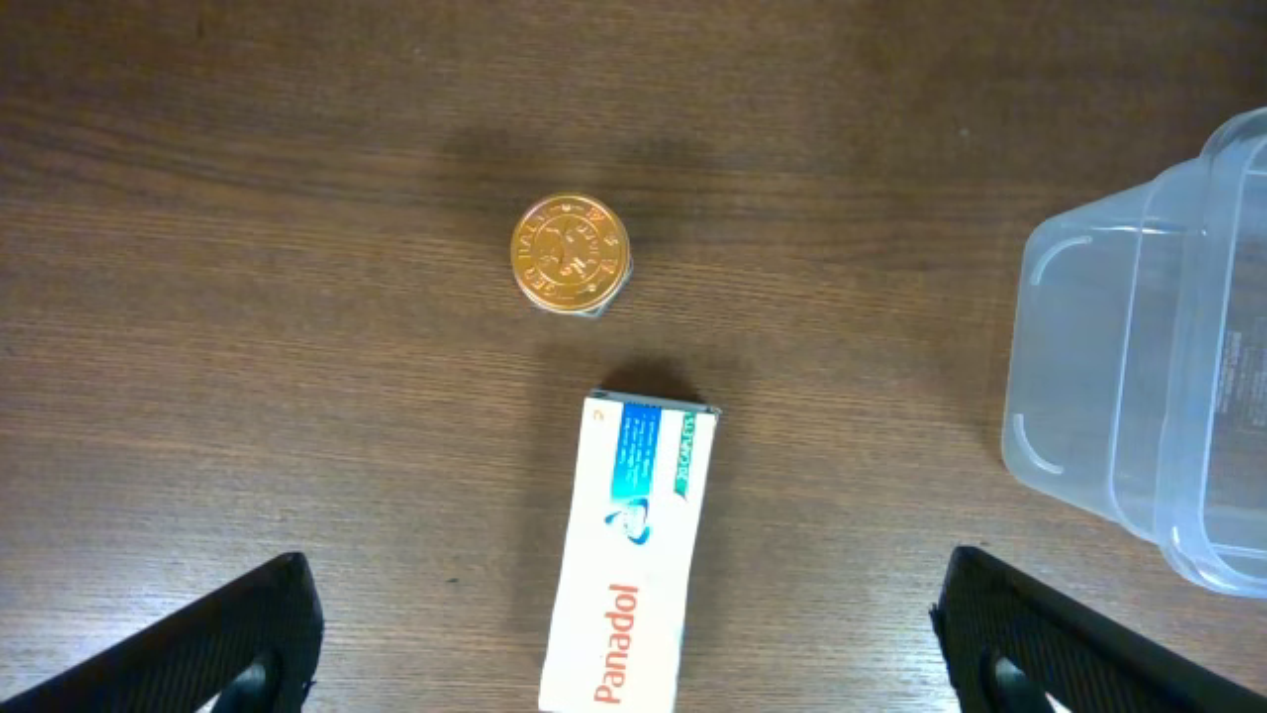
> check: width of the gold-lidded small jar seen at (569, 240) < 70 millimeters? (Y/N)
Y
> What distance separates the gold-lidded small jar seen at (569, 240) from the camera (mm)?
213 millimeters
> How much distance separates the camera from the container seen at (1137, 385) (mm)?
206 millimeters
